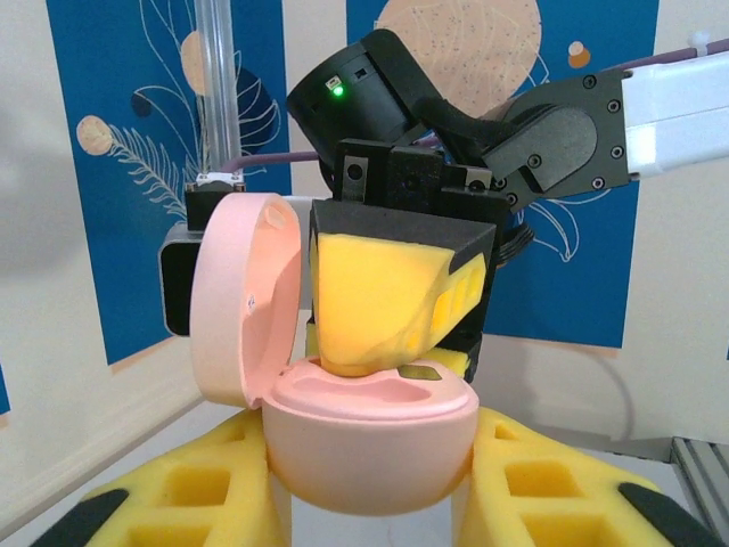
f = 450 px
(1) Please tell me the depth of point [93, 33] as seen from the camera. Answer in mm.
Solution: ~570 mm
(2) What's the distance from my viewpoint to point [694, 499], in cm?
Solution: ~52.0 cm
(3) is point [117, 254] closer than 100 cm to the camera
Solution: yes
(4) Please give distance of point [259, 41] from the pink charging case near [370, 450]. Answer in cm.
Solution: ~81.2 cm
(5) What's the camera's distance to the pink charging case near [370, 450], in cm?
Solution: ~6.7 cm
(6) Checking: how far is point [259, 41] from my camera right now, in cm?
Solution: ~74.3 cm
